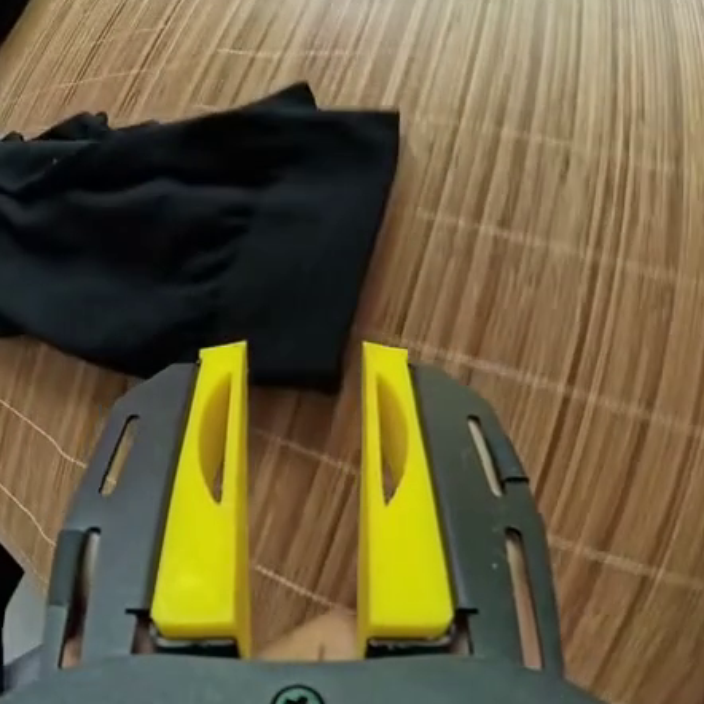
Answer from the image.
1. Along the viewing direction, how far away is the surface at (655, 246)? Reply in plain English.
Close to 204 mm.
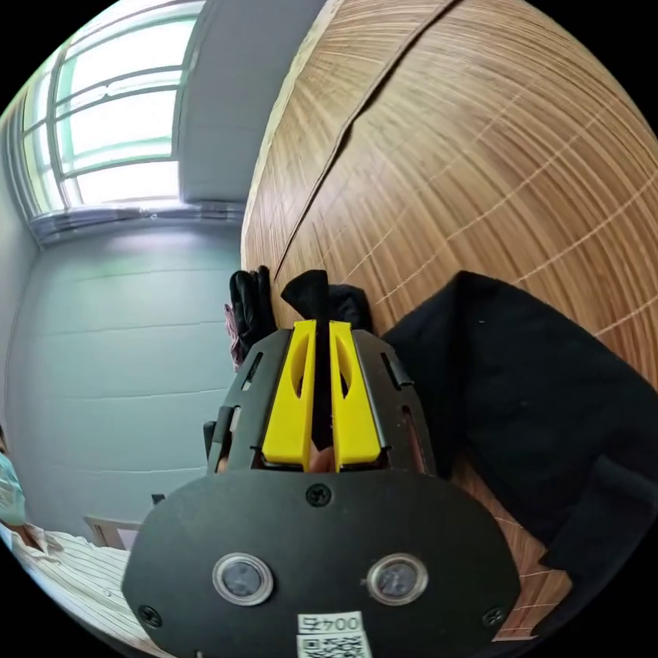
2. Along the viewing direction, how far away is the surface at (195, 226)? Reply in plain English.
Close to 2053 mm.
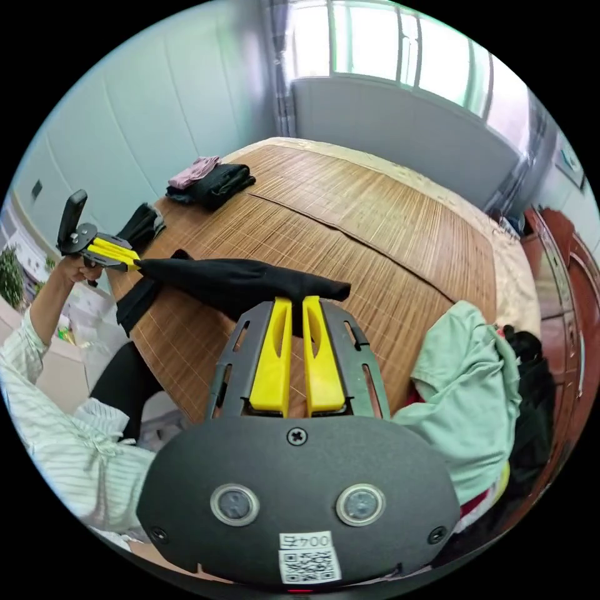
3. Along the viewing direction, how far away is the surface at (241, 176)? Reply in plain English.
Close to 701 mm.
